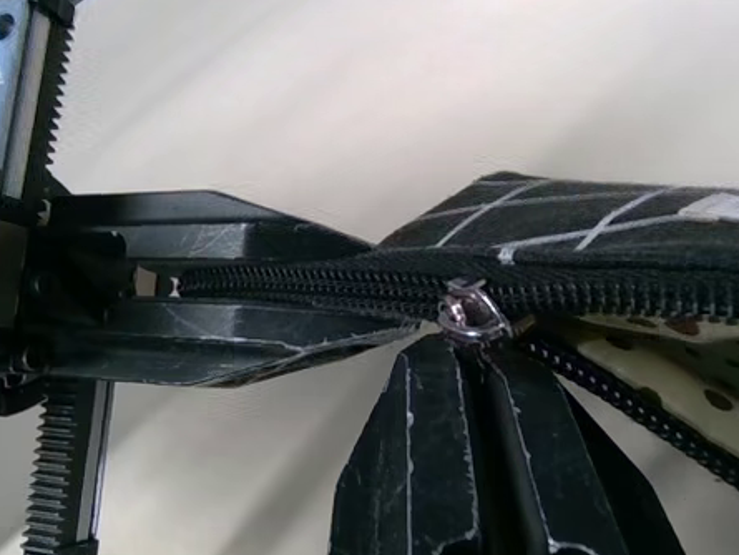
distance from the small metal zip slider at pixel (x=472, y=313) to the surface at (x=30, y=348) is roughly 8.5 centimeters
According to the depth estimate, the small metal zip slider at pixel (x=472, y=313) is 9.0 centimeters from the camera.
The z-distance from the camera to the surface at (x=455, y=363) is 8.2 centimeters.
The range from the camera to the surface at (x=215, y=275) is 12.7 centimeters.
